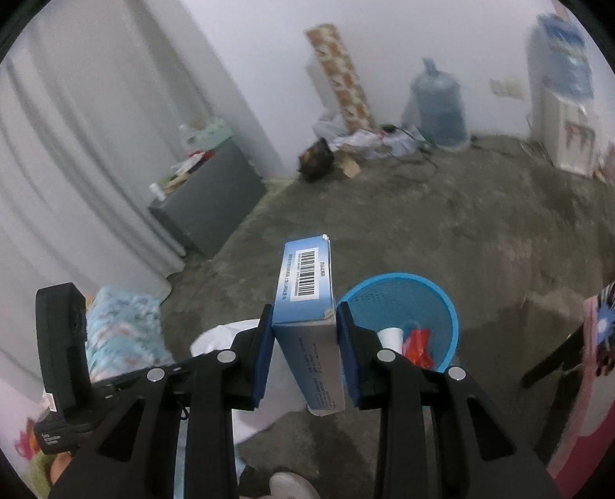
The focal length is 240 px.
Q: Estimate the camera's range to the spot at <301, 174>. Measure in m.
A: I'd estimate 1.407 m.
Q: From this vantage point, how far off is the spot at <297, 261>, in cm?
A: The camera is 13.3 cm from the spot at <297, 261>.
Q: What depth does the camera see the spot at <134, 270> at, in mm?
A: The depth is 1038 mm.
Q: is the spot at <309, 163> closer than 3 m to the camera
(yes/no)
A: Yes.
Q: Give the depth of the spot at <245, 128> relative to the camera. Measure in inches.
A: About 48.8 in from the camera.
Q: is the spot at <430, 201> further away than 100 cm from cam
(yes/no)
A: No.
